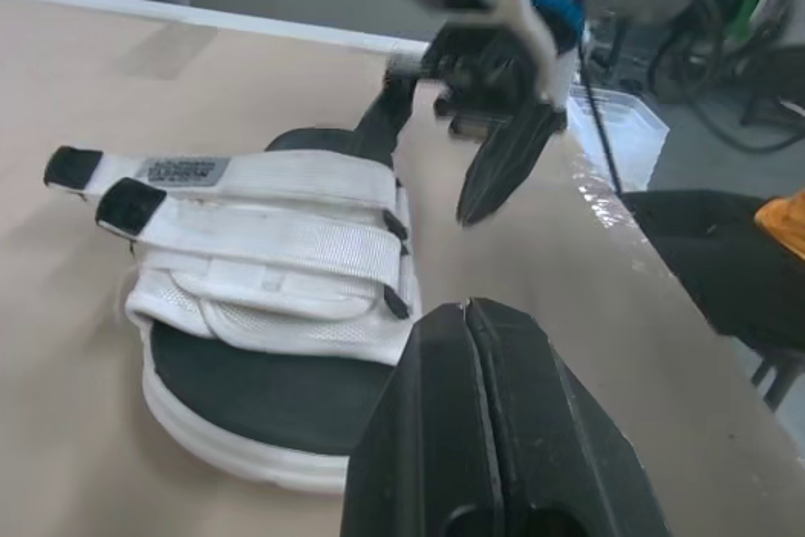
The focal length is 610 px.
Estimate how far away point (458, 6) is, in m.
0.27
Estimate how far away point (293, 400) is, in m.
0.19
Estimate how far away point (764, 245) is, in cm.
96.3
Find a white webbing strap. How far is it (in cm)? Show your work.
Pixel: (312, 176)
Endpoints: (46, 170), (395, 182)
Span in pixels = √((395 − 46)² + (182 − 170)²) = 349 px
True span ≈ 14.1 cm
Distance from the camera = focal length × true span / span in pixels = 610 × 14.1 / 349 = 24.6 cm
